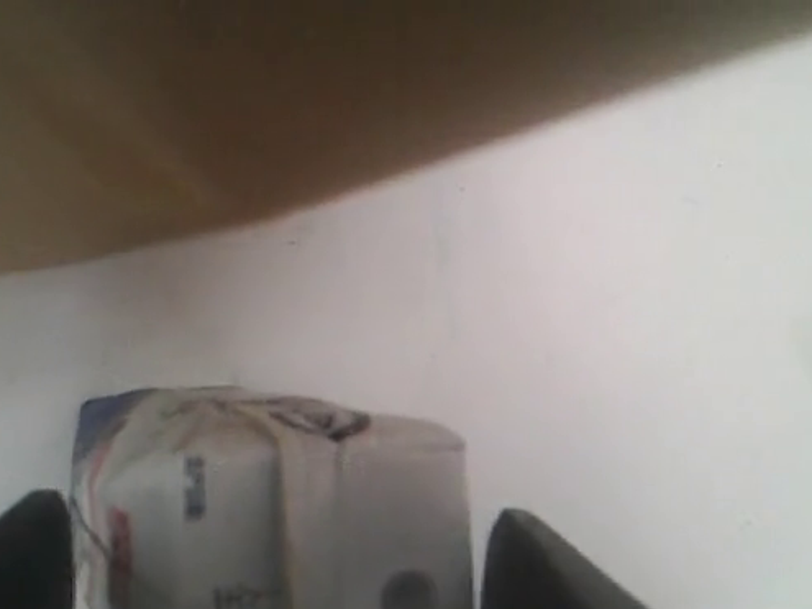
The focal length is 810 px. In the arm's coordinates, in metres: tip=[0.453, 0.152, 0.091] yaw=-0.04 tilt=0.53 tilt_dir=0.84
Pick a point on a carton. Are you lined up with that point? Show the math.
Carton: at (292, 576)
Spot straight below the gripper: (285, 573)
Gap right in the image ≈ -0.008 m
Gap up in the image ≈ 0.006 m
Image right, in the arm's axes = (cos(yaw), sin(yaw)) = (cos(-0.04), sin(-0.04)) = (0.999, -0.040)
Image up, in the arm's axes = (-sin(yaw), cos(yaw)) = (0.040, 0.999)
Move = gap right × image right + gap up × image up = -0.008 × (0.999, -0.040) + 0.006 × (0.040, 0.999) = (-0.008, 0.006) m
Goal = tip + move = (0.453, 0.152) + (-0.008, 0.006) = (0.445, 0.158) m
Distance to move = √((-0.008)² + 0.006²) = 0.010 m
Lined up (within 0.02 m)? 0.010 < 0.02, so yes
